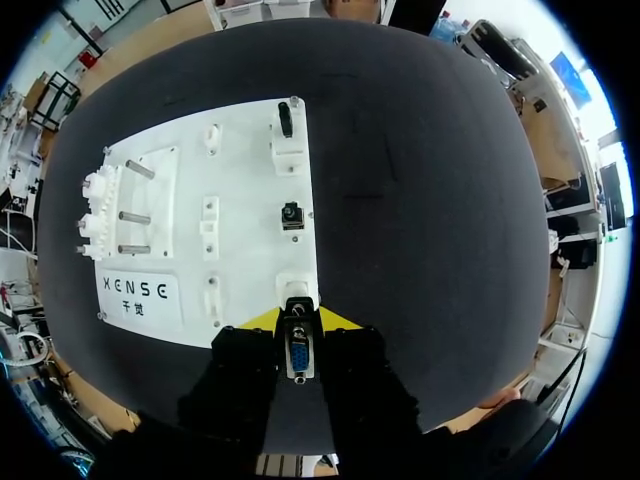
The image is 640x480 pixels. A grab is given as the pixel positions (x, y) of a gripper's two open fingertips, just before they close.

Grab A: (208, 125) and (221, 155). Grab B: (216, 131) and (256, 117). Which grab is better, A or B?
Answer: A

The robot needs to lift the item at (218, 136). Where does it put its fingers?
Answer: [[199, 142], [229, 137]]

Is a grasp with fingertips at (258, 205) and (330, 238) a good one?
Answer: Yes

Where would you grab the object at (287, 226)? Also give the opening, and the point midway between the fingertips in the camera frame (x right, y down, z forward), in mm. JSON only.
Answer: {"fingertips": [[270, 218], [316, 217]], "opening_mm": 39, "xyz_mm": [-12, -13, 177]}

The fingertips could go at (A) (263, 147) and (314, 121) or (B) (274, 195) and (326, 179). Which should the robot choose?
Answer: A

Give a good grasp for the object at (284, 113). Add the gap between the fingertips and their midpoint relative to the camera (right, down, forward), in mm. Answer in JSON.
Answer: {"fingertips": [[264, 131], [309, 130]], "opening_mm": 38, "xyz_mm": [-18, -87, 165]}

